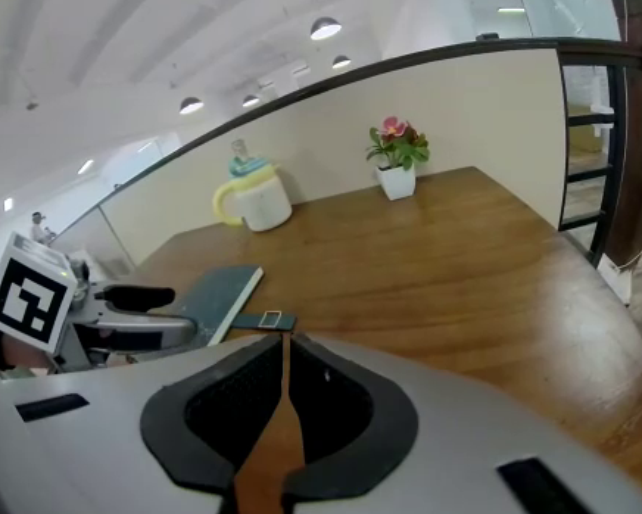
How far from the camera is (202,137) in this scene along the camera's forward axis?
549 mm

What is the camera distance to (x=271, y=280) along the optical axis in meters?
0.343

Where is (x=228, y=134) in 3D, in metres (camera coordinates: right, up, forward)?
(-0.244, 0.329, 0.509)

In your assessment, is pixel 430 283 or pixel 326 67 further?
pixel 326 67

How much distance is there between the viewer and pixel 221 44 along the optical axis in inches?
120.14

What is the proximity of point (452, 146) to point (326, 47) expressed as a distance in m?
5.485

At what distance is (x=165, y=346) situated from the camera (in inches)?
6.79

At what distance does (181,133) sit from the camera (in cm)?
408.2

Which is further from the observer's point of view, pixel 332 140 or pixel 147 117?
pixel 147 117

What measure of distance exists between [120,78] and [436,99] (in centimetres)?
543.2

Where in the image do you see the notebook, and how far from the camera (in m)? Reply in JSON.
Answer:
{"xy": [215, 296], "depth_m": 0.321}

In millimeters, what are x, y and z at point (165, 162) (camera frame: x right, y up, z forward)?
(-518, 309, 590)

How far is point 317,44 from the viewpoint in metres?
3.654

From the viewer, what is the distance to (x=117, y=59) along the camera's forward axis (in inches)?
74.24

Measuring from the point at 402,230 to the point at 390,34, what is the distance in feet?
15.833

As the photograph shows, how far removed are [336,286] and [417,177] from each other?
1.219 ft

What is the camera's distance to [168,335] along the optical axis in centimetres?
17.3

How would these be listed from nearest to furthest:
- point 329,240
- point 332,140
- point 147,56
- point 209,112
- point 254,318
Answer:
1. point 254,318
2. point 329,240
3. point 332,140
4. point 147,56
5. point 209,112
